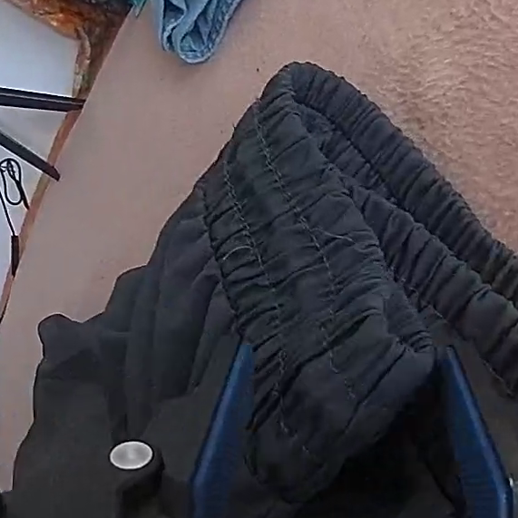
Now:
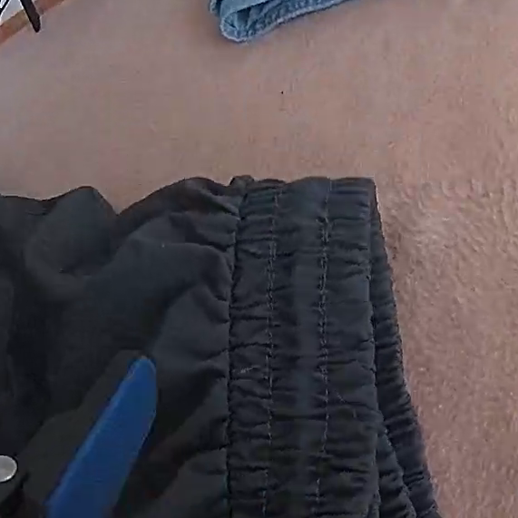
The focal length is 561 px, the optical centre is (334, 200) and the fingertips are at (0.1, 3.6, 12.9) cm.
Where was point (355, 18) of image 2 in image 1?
out of view
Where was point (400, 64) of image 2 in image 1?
out of view
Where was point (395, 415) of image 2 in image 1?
[496, 272]
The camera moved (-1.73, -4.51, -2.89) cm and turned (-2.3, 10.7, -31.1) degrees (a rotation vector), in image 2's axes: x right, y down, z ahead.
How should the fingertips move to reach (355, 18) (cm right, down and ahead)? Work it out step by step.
In image 1: out of view, so can't triangulate
Estimated depth ≈ 31.4 cm
Right of the camera ≈ 1.2 cm
Down from the camera ≈ -10.6 cm
From the fingertips = (right, down, depth) − fingertips = (1.2, -10.6, 31.4) − (0.1, 3.6, 12.9) = (1.1, -14.2, 18.5) cm
Between the fingers? no
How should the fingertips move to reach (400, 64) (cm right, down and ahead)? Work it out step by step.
In image 1: out of view, so can't triangulate
Estimated depth ≈ 27.6 cm
Right of the camera = (x − centre x) × depth / focal length = (400 − 334) × 27.6 / 561 = 3.2 cm
Down from the camera = (y − centre y) × depth / focal length = (64 − 200) × 27.6 / 561 = -6.7 cm
From the fingertips = (right, down, depth) − fingertips = (3.2, -6.7, 27.6) − (0.1, 3.6, 12.9) = (3.1, -10.3, 14.7) cm
Between the fingers? no
